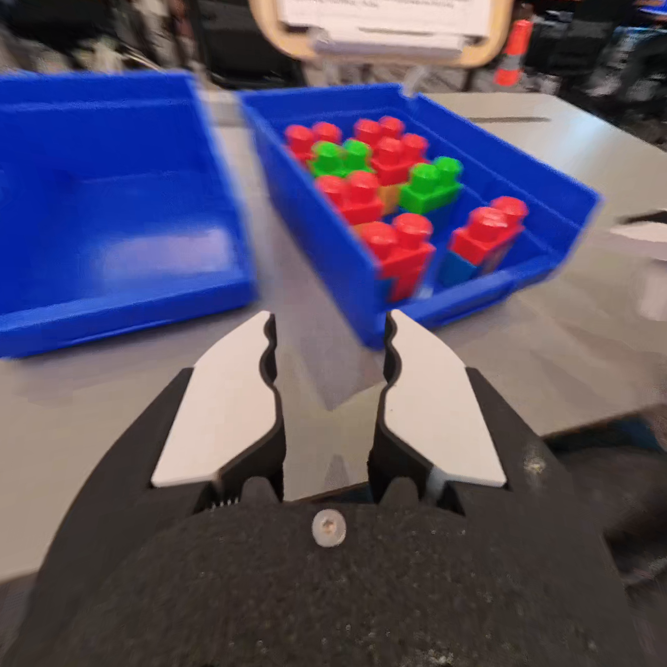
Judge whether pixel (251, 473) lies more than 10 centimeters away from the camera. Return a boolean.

false

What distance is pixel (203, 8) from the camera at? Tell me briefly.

Relative to the camera, pixel (203, 8) sits at a depth of 124.4 centimeters.

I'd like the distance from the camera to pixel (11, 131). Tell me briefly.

The camera sees pixel (11, 131) at a depth of 29.9 centimeters.

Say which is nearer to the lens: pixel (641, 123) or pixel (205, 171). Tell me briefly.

Between pixel (205, 171) and pixel (641, 123), the nearer to the camera turns out to be pixel (205, 171).

